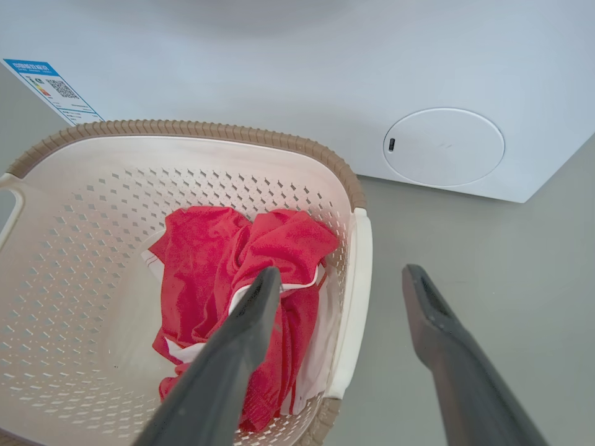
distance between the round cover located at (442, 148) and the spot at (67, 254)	33.2 centimeters
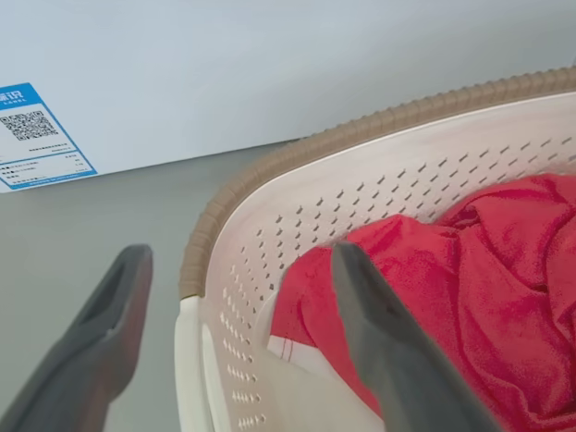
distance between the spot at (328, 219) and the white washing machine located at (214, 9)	13.8 centimeters
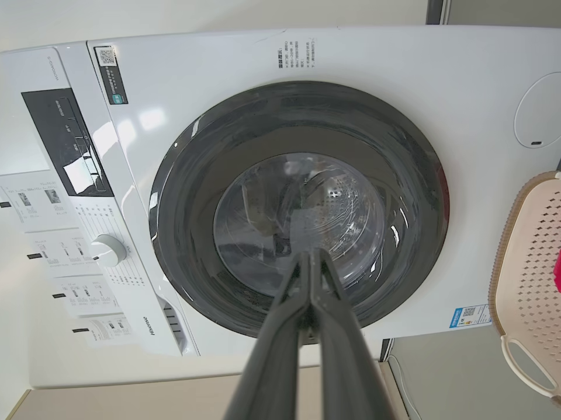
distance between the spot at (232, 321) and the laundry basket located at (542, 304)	54.1 centimeters
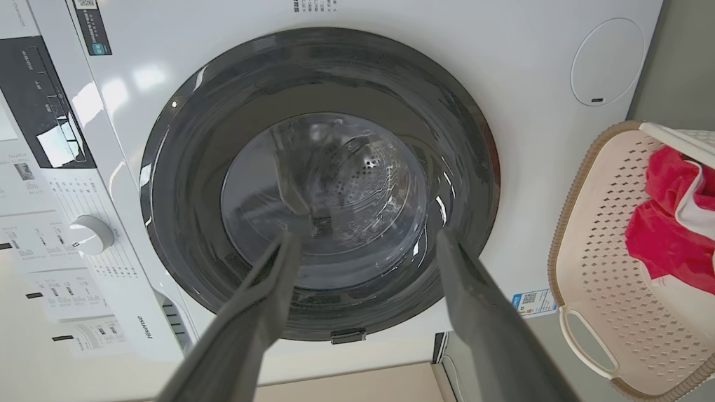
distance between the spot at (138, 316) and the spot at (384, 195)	46.1 centimeters
